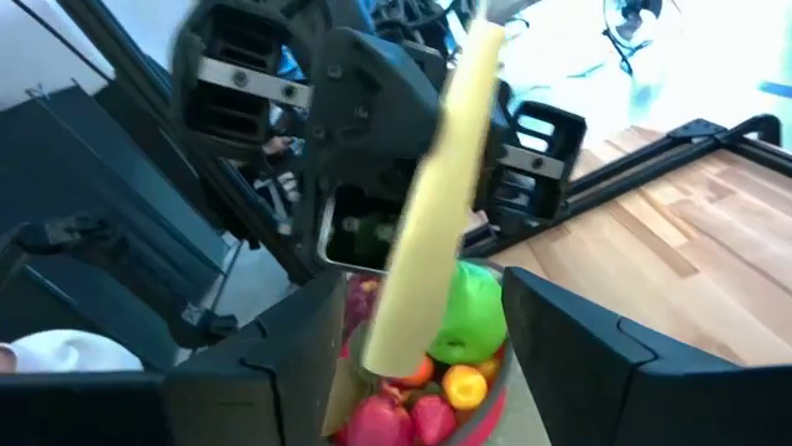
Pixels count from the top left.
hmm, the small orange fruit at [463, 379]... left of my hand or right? right
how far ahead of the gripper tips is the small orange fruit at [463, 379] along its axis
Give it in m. 0.135
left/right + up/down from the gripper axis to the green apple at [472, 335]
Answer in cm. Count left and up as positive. -4.6, -12.5
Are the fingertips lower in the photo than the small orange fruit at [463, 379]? no
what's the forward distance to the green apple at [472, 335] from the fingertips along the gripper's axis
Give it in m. 0.149
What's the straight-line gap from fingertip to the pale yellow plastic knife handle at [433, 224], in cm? 1.8
